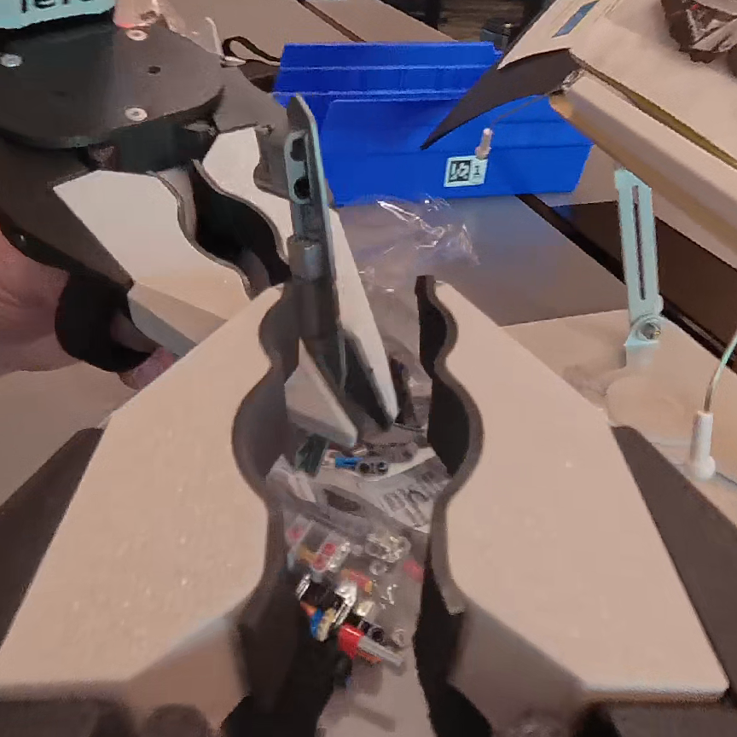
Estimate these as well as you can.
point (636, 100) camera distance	337 mm
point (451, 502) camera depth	82 mm
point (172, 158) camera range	209 mm
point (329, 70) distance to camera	756 mm
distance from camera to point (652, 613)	70 mm
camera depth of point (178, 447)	90 mm
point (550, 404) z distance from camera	98 mm
